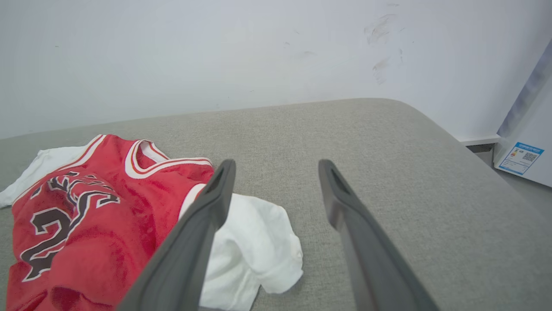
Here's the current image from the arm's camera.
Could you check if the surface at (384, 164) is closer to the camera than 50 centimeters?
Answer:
Yes
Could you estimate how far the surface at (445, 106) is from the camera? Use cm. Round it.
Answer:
About 67 centimeters
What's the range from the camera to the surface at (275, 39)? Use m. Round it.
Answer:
About 0.54 meters
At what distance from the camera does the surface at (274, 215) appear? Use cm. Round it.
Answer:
About 20 centimeters
